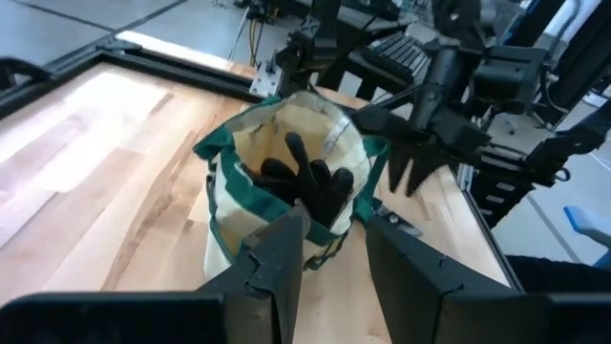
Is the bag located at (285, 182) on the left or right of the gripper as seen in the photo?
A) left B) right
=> A)
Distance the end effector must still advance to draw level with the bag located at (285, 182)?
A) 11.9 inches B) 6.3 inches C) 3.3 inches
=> B)
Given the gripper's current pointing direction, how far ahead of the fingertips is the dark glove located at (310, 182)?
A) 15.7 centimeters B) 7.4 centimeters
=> A)
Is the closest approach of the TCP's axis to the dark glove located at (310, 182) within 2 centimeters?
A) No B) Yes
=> A)
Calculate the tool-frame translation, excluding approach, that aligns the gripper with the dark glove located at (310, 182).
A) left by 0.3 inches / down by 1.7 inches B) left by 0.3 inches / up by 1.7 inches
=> A)
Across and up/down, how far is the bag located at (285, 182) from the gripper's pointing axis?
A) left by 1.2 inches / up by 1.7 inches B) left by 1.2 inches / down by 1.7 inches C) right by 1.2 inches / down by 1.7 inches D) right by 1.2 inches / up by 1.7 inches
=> B)
